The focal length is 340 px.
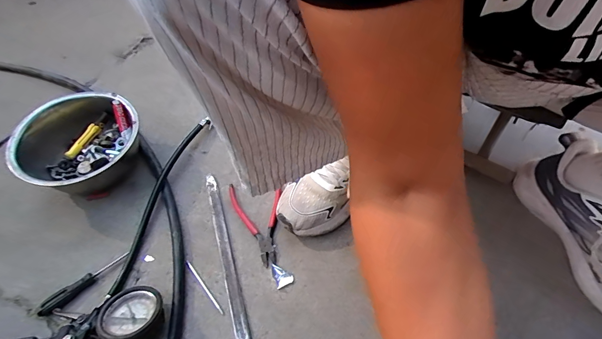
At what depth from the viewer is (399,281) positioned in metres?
0.22

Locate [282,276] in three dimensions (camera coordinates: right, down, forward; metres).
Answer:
(-0.025, 0.151, 0.474)

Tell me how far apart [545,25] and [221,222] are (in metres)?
0.45

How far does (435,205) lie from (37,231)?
56.0cm

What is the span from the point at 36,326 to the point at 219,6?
18.95 inches

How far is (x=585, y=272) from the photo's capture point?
1.472ft

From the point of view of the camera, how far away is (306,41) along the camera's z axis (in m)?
0.20

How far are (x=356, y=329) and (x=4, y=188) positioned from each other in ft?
1.88

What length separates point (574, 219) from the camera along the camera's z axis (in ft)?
1.49

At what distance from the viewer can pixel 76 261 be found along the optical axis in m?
0.48

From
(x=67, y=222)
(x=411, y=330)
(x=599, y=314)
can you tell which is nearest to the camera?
(x=411, y=330)

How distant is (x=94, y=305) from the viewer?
0.46 meters

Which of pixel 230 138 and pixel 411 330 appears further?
pixel 230 138

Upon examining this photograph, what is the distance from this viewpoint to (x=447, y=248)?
22.6 centimetres

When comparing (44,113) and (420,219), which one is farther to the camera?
(44,113)

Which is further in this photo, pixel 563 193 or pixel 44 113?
pixel 44 113

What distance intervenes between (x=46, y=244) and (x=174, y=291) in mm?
212

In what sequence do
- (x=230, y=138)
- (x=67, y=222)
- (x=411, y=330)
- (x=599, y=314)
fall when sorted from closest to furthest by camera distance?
(x=411, y=330) → (x=230, y=138) → (x=599, y=314) → (x=67, y=222)

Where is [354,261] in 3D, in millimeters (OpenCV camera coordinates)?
(77, 132, 487)

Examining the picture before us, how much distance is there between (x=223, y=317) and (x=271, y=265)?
3.62 inches

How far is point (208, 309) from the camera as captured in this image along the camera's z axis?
17.75 inches

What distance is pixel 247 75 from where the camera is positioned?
236 millimetres

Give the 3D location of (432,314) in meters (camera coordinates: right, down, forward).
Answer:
(0.087, 0.096, 0.223)
